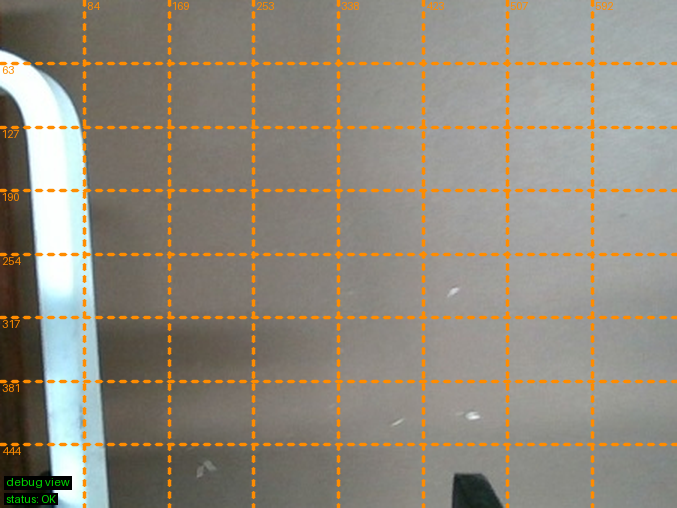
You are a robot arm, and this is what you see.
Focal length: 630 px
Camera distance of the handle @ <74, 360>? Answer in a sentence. Seen from the camera, the handle @ <74, 360> lies at a depth of 0.123 m.
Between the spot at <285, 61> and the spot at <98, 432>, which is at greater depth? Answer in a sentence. As for the spot at <285, 61> and the spot at <98, 432>, the farther away is the spot at <285, 61>.
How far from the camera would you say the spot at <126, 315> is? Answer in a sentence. The photo places the spot at <126, 315> at a depth of 0.282 m.
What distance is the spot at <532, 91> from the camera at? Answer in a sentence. Along the camera's viewing axis, the spot at <532, 91> is 0.271 m out.
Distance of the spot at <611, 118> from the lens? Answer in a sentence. Looking through the camera, the spot at <611, 118> is about 0.270 m away.
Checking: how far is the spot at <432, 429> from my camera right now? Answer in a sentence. From the look of it, the spot at <432, 429> is 0.277 m from the camera.
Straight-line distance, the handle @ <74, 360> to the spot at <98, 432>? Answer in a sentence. The handle @ <74, 360> and the spot at <98, 432> sit about 0.017 m from each other.
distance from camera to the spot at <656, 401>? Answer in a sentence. From the look of it, the spot at <656, 401> is 0.272 m from the camera.
